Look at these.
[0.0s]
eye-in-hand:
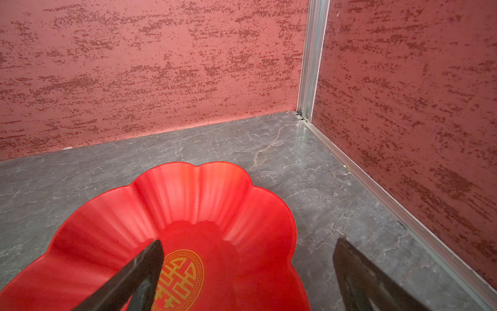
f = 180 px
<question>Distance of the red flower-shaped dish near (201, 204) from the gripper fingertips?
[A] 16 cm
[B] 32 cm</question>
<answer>[A] 16 cm</answer>
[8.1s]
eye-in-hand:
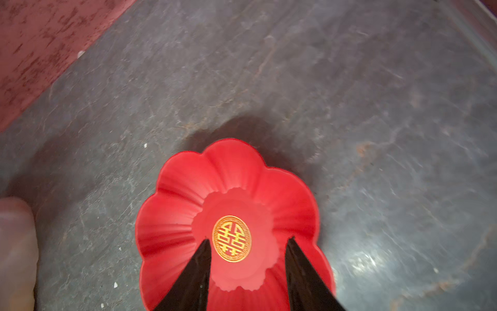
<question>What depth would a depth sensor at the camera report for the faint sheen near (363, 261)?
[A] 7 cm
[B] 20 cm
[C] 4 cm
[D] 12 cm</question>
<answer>[B] 20 cm</answer>
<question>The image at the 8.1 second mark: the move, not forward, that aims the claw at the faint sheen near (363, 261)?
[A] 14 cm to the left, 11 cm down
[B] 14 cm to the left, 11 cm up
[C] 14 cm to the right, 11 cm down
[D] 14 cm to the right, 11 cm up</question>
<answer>[C] 14 cm to the right, 11 cm down</answer>
